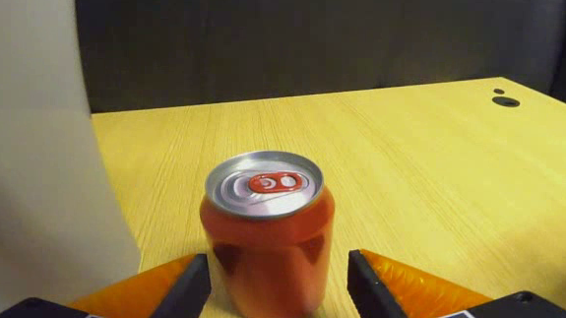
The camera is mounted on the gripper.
The camera's distance to the bench at (485, 186) comes out to 11.9 inches.
The distance from the camera to the pop can at (268, 235) is 5.3 inches.
The estimated depth of point (424, 310) from the camera is 3.6 inches.
From the lens, point (222, 234) is about 5.5 inches away.
The picture puts point (392, 14) at a depth of 18.0 inches.
The straight-line distance between the bench at (485, 186) and the pop can at (268, 235) is 11.2 inches.
A straight line from point (531, 156) to point (222, 234) would be 16.6 inches long.
